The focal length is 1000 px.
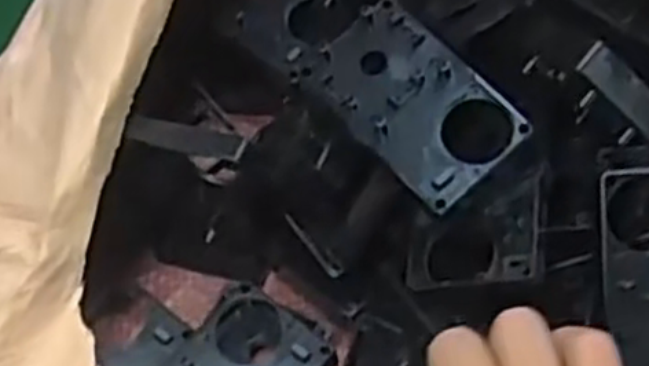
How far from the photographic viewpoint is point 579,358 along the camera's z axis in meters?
0.359

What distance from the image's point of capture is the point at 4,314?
43.4cm

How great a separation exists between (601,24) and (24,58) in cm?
30.7

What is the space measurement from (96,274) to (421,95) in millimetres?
206

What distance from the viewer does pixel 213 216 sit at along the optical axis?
52.9 centimetres

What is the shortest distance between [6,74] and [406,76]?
0.233 meters

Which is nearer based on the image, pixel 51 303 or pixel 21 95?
pixel 51 303

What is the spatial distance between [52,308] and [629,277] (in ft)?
0.825

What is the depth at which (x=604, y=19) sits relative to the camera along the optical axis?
1.504 feet

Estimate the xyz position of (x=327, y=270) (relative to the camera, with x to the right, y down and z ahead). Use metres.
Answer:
(0.002, 0.045, 0.508)

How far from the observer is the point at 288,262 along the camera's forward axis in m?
0.518

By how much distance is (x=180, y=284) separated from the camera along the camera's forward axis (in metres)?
0.538

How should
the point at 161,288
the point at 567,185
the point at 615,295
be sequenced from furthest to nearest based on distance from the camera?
the point at 161,288 → the point at 567,185 → the point at 615,295

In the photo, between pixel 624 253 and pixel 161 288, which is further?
pixel 161 288

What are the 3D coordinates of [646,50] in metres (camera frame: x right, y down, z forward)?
(0.151, -0.062, 0.460)

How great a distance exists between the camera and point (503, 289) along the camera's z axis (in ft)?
1.437

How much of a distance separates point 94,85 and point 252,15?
134 millimetres

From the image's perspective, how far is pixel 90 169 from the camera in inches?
17.81

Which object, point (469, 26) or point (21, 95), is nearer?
point (469, 26)

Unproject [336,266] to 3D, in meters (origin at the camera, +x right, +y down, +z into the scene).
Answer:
(0.006, 0.042, 0.506)

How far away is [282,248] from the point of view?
51.8 cm

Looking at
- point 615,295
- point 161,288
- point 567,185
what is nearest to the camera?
point 615,295

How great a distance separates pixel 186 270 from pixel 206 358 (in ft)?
0.291
